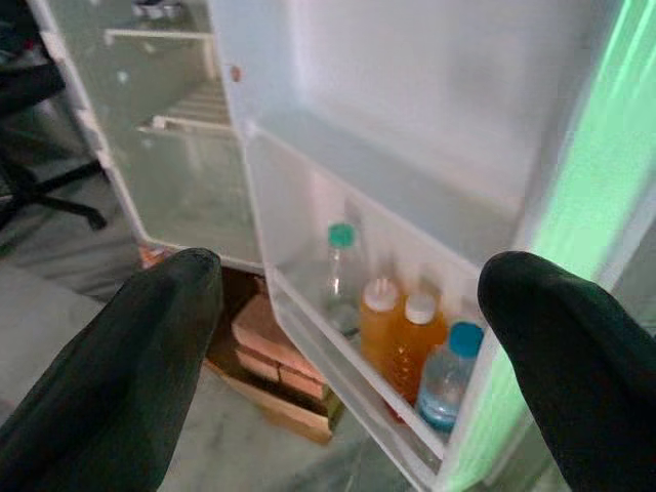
the point at (605,101) distance from lens	16.5 centimeters
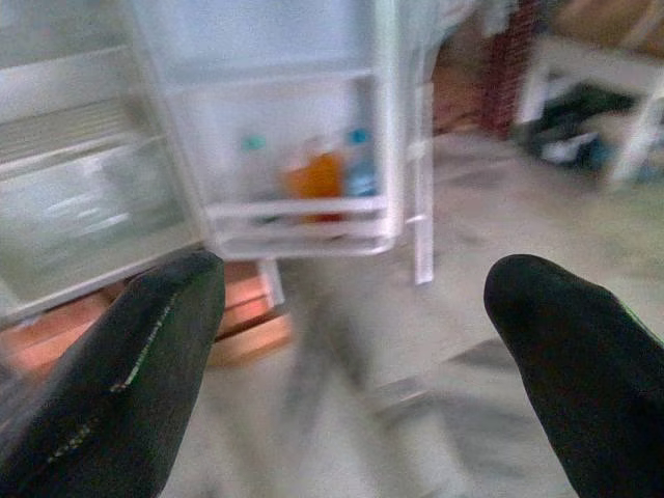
the point at (36,352) distance from lens	88.7 centimeters
